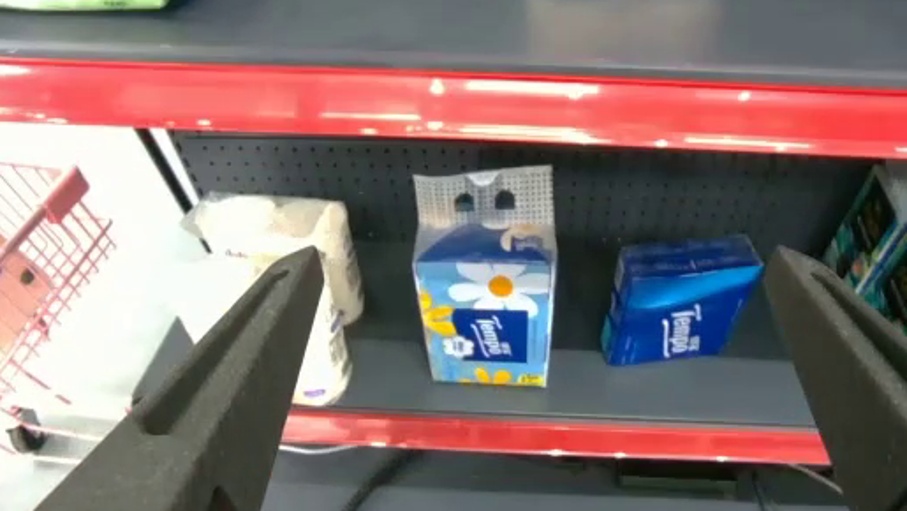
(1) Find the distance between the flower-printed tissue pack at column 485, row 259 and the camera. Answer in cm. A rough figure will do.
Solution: about 54 cm
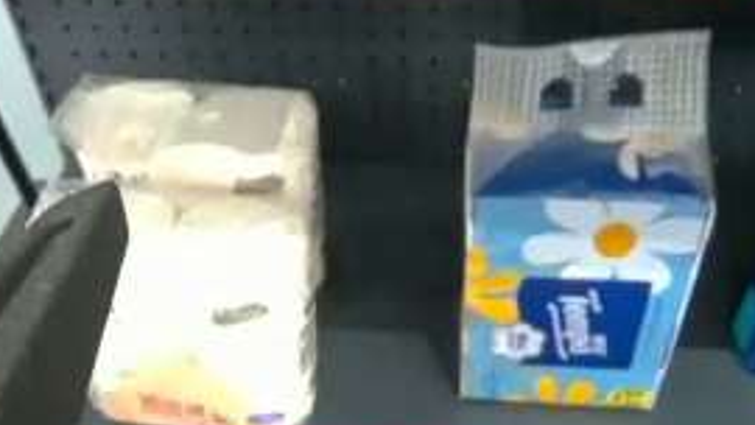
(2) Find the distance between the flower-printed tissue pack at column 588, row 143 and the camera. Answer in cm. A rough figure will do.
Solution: about 52 cm
